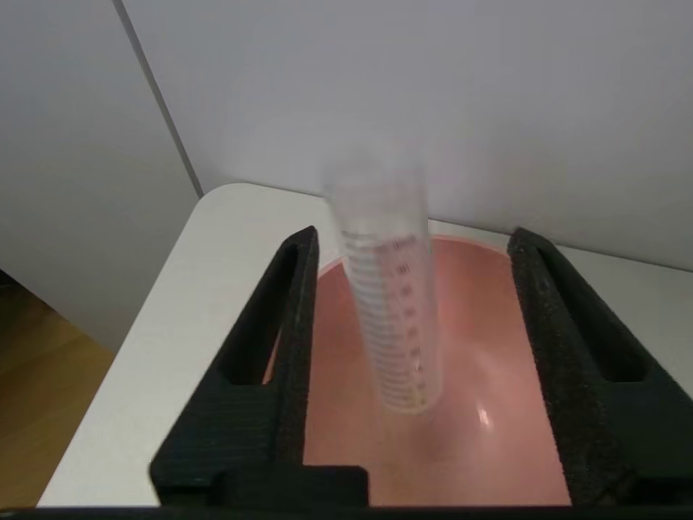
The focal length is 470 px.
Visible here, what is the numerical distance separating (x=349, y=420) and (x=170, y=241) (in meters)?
0.279

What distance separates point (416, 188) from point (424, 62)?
0.300ft

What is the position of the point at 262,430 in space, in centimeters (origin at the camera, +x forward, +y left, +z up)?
(7.1, 1.3, -2.6)

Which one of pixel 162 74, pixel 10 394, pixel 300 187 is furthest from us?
pixel 10 394

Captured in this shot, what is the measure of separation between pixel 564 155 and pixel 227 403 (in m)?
0.226

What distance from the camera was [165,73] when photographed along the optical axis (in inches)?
10.05

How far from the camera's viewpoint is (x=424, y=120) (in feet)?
0.797

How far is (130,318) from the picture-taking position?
0.726 m

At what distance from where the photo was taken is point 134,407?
26.0cm

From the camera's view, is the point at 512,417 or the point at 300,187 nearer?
the point at 512,417

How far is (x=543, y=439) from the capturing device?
215 mm

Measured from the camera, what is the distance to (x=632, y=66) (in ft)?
0.620

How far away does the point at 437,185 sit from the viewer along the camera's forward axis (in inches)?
11.24

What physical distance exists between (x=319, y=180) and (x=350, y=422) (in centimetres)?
15.3

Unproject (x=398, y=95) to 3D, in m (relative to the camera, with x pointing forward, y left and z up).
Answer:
(0.233, -0.026, 0.083)

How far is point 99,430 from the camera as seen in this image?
25.4 cm

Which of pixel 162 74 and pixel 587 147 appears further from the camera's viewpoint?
pixel 162 74

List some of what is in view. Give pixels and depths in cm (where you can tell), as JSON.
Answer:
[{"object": "bowl", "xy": [497, 347], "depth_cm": 23.9}, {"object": "emptied clear graduated test tube", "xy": [385, 303]}]
